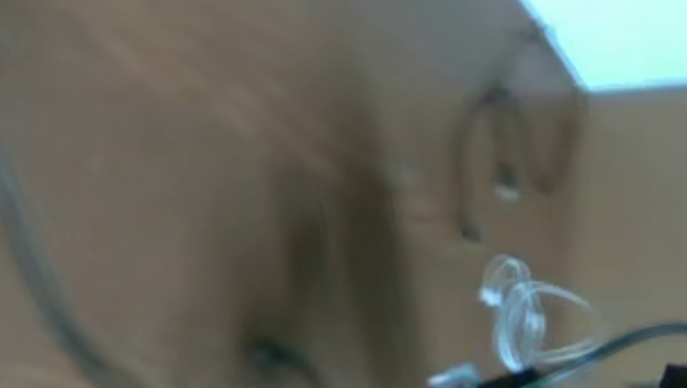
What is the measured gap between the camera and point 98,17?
38.9 centimetres

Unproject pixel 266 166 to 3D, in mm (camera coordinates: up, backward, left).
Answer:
(19, -509, 54)

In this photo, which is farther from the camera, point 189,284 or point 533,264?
point 533,264

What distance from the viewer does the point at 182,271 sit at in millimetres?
445

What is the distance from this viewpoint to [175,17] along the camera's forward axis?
1.433ft

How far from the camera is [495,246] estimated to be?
2.797 feet

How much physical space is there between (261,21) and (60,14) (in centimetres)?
16.2

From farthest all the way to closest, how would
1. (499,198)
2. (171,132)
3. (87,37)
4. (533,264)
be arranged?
(533,264)
(499,198)
(171,132)
(87,37)

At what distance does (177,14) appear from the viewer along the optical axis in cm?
43.9

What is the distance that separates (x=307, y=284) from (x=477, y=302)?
313 millimetres

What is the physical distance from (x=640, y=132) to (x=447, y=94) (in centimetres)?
44.3

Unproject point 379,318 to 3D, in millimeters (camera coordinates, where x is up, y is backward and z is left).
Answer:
(-105, -638, -30)

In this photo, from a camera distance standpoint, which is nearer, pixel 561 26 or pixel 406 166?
pixel 406 166

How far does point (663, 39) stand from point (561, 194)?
0.812 feet

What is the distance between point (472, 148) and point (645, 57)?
389mm

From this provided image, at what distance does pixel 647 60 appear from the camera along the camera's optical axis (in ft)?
3.36

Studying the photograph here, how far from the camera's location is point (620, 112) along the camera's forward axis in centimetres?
108.3

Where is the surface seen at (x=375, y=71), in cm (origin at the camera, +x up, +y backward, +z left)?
(10.5, -62.8, -2.7)

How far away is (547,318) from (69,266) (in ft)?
2.43

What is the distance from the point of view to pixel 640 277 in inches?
39.38

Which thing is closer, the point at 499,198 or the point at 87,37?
the point at 87,37

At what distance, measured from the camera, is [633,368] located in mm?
972

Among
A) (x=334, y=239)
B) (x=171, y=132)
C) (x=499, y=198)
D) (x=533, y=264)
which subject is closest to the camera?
(x=171, y=132)
